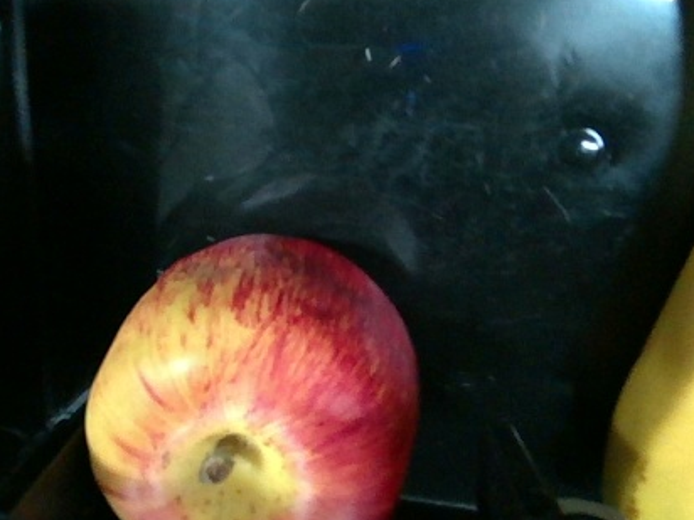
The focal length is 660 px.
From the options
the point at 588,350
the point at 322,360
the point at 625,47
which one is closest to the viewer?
the point at 322,360

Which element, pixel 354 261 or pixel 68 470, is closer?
pixel 68 470

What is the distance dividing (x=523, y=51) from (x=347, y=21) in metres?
0.04

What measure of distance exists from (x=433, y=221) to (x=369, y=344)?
0.157 feet

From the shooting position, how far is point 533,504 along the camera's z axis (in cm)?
12.1

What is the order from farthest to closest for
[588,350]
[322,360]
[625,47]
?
1. [588,350]
2. [625,47]
3. [322,360]

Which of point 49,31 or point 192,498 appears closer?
point 192,498

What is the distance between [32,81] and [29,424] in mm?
110

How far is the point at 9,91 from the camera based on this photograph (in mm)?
174

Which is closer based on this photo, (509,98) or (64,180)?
(509,98)

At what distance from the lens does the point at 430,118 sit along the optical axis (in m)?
0.16

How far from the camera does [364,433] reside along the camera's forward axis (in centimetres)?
12.8

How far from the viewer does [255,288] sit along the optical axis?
131 millimetres

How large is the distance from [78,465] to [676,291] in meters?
0.14

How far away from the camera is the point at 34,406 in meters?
0.21

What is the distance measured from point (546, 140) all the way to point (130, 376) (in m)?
0.11

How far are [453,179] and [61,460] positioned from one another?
0.361ft

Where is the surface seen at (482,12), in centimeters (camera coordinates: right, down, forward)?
(3.2, -5.9, 15.1)

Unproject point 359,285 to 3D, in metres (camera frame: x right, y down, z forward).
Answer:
(0.003, 0.006, 0.154)

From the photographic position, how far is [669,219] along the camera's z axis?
16.2 cm

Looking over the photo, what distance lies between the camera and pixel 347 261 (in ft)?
0.54

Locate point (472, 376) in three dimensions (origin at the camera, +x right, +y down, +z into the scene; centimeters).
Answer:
(3.4, 3.2, 18.4)

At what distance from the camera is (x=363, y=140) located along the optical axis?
0.544 feet
